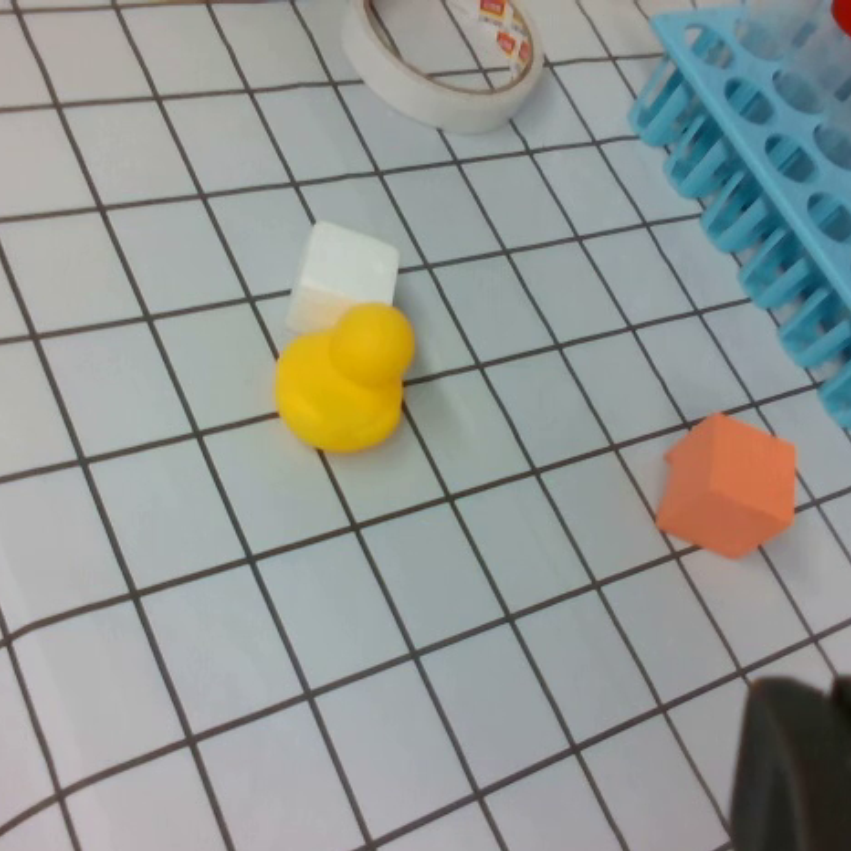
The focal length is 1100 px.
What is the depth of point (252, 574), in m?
0.363
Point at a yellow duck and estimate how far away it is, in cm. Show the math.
Pixel: (338, 375)
Edges: (326, 450), (356, 305)
Size in the image = sqrt((356 - 326)^2 + (450 - 305)^2) = 148 px
True size ≈ 5.2 cm
Distance from the camera = focal length * true size / size in the image = 1100 * 5.2 / 148 = 38.6 cm
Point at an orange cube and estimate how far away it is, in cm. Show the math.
Pixel: (727, 501)
Edges: (669, 463), (793, 513)
Size in the image = sqrt((793 - 669)^2 + (513 - 463)^2) = 134 px
True size ≈ 4.9 cm
Distance from the camera = focal length * true size / size in the image = 1100 * 4.9 / 134 = 40.2 cm
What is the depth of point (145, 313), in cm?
39.4
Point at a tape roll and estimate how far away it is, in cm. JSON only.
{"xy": [461, 110], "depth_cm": 47.9}
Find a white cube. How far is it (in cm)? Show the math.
Pixel: (346, 265)
Edges: (297, 272), (392, 301)
Size in the image = sqrt((392 - 297)^2 + (301 - 272)^2) = 99 px
True size ≈ 3.6 cm
Distance from the camera = focal length * true size / size in the image = 1100 * 3.6 / 99 = 40.0 cm
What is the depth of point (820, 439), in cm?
48.4
